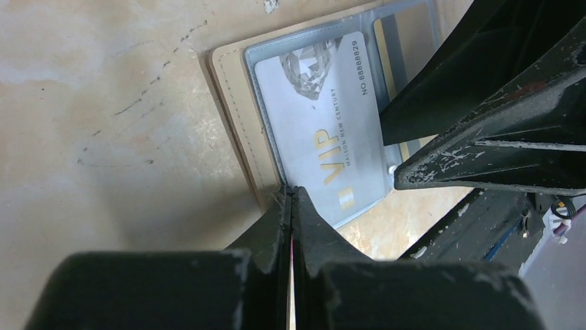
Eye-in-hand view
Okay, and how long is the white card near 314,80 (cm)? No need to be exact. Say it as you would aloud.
Nine centimetres.
